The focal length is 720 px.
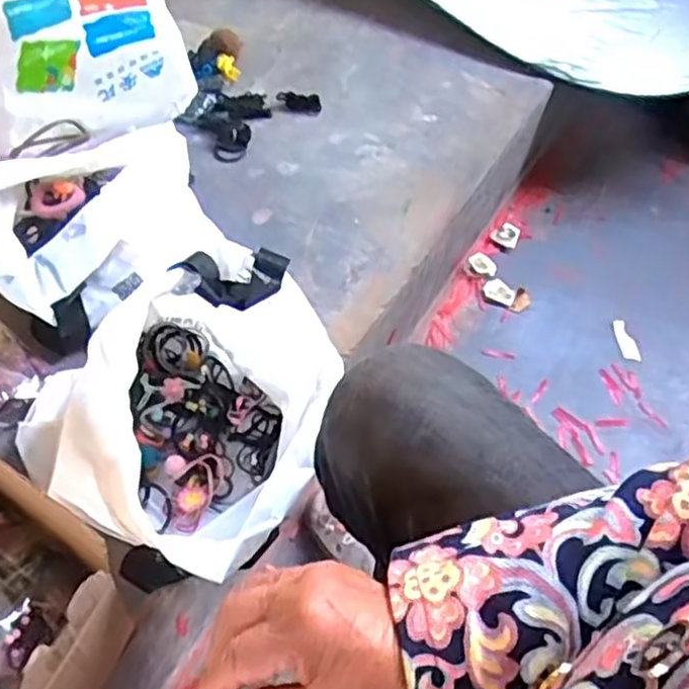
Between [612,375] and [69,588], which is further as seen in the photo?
[612,375]

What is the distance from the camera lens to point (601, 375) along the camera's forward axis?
1.087 m

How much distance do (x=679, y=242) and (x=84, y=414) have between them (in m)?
1.126

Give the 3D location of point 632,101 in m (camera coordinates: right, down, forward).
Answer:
(0.529, -0.446, 1.285)

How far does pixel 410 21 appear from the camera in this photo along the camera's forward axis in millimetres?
1287

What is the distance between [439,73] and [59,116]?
638mm

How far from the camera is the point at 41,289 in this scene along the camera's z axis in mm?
772

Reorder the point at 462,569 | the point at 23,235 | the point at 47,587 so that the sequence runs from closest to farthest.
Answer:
the point at 462,569
the point at 47,587
the point at 23,235

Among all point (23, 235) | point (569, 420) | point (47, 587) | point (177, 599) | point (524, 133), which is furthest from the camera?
point (524, 133)

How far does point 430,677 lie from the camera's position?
1.101ft

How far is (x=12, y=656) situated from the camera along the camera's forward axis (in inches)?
20.02

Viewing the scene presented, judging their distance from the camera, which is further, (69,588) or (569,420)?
(569,420)

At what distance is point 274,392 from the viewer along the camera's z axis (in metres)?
0.757

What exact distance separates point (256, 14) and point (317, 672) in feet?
4.116

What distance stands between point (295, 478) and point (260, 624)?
26.6cm

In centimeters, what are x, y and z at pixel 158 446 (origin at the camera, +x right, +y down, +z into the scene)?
(-18.7, 10.2, 72.6)

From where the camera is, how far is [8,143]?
936 mm

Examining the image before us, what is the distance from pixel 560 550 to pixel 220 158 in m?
0.812

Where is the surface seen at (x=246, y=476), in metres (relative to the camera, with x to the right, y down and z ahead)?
(-0.099, 0.133, 0.733)

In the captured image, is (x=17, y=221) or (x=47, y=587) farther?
(x=17, y=221)

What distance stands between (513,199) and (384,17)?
1.373ft

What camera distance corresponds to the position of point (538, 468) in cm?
44.4

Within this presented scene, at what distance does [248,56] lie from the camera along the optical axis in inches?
46.00
